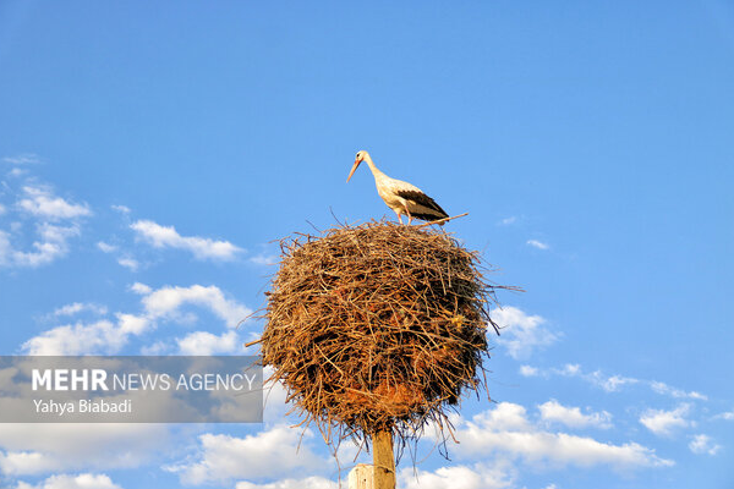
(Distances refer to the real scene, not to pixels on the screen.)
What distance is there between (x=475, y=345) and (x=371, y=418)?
1.37 metres

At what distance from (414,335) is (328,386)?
1061mm

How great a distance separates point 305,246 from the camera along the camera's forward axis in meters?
8.25

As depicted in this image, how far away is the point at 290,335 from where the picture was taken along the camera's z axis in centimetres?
761

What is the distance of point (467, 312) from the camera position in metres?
7.79

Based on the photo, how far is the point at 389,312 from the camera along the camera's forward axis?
733cm

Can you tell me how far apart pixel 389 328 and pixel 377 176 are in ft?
14.6

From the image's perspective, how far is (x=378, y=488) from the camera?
22.0ft

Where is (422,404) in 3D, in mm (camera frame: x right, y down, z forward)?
(576, 1653, 7309)

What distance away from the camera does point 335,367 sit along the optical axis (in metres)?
7.16

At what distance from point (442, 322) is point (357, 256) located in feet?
3.84

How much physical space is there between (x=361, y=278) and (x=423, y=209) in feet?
9.73

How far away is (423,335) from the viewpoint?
286 inches

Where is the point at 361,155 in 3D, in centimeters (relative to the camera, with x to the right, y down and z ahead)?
(-9, -153, 1214)

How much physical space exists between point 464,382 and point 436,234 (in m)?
1.76

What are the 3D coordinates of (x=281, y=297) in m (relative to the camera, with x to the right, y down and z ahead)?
(-0.96, 0.60, 8.01)

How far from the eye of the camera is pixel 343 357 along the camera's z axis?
7358 millimetres

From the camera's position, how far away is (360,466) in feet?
22.4
